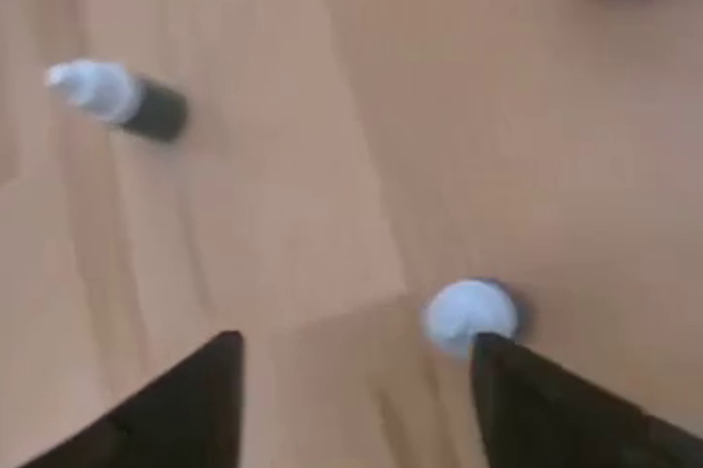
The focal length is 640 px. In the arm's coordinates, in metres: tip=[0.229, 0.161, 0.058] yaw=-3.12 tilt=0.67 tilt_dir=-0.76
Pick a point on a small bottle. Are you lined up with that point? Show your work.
Small bottle: at (143, 108)
Spot straight below the gripper: (442, 354)
Gap right in the image ~ -0.096 m
Gap up in the image ~ 0.074 m
Image right, in the arm's axes = (cos(yaw), sin(yaw)) = (cos(-3.12), sin(-3.12)) = (-1.000, -0.022)
Image up, in the arm's axes = (-sin(yaw), cos(yaw)) = (0.022, -1.000)
Move = gap right * image right + gap up * image up = -0.096 * (-1.000, -0.022) + 0.074 * (0.022, -1.000) = (0.098, -0.072) m
Goal = tip + move = (0.229, 0.161) + (0.098, -0.072) = (0.327, 0.089) m
Length of the move = sqrt(0.098**2 + (-0.072)**2) = 0.122 m
Lined up (within 0.02 m)? 0.122 >= 0.02, so no
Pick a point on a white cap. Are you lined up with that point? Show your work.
White cap: at (100, 89)
Spot straight below the gripper: (442, 354)
Gap right in the image ~ -0.096 m
Gap up in the image ~ 0.075 m
Image right, in the arm's axes = (cos(yaw), sin(yaw)) = (cos(-3.12), sin(-3.12)) = (-1.000, -0.022)
Image up, in the arm's axes = (-sin(yaw), cos(yaw)) = (0.022, -1.000)
Move = gap right * image right + gap up * image up = -0.096 * (-1.000, -0.022) + 0.075 * (0.022, -1.000) = (0.098, -0.073) m
Goal = tip + move = (0.229, 0.161) + (0.098, -0.073) = (0.327, 0.088) m
Length of the move = sqrt(0.098**2 + (-0.073)**2) = 0.122 m
Lined up (within 0.02 m)? 0.122 >= 0.02, so no
